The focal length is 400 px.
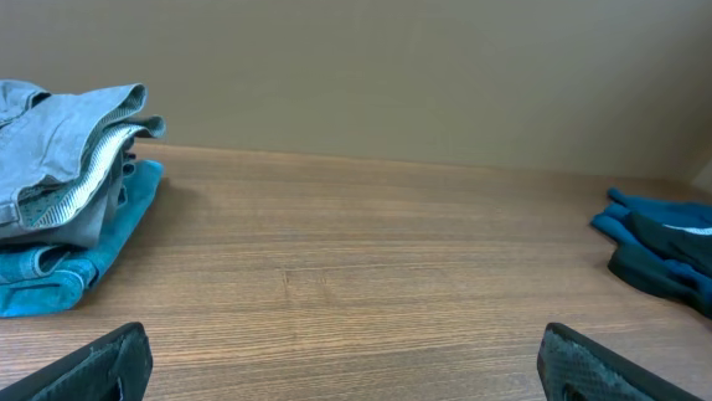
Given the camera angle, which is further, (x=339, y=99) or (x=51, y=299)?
(x=339, y=99)

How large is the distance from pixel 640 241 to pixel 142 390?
63.6 centimetres

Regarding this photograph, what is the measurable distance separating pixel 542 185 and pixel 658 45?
0.296 meters

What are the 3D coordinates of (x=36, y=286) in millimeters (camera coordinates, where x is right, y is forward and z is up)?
(-228, 280, -61)

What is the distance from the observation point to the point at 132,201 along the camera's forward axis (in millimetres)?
395

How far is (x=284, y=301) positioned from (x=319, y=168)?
0.277m

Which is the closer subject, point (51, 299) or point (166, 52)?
point (51, 299)

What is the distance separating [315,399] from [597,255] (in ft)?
1.433

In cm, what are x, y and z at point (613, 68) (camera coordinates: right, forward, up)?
(43.3, 67.9, 22.1)

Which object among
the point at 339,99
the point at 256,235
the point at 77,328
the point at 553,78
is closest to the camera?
the point at 77,328

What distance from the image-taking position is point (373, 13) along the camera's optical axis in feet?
1.765

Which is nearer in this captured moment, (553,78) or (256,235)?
(256,235)

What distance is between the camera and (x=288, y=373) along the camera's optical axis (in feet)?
0.936

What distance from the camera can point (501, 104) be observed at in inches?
26.14

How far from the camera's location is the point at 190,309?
317 mm

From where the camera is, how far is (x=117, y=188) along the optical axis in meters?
0.327

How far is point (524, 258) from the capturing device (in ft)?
1.591

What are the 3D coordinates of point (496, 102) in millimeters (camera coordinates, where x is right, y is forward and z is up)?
(230, 661, 160)

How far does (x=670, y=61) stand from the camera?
699 mm

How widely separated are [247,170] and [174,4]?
8.56 inches

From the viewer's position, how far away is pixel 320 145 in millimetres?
623

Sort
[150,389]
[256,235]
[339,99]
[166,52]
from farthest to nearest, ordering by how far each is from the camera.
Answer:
1. [339,99]
2. [166,52]
3. [256,235]
4. [150,389]

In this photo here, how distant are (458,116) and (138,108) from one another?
46.9 cm
